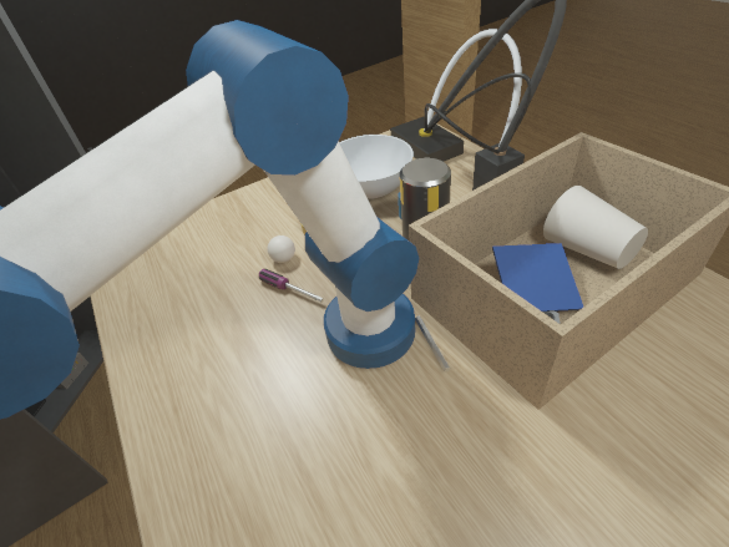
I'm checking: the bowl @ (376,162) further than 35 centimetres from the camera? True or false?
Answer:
True.
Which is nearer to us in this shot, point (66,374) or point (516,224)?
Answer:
point (66,374)
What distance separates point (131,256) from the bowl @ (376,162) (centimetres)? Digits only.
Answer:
59.5
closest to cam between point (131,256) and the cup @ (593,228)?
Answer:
point (131,256)
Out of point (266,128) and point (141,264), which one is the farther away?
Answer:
point (141,264)
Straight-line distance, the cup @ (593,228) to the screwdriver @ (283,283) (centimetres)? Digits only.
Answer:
39.7
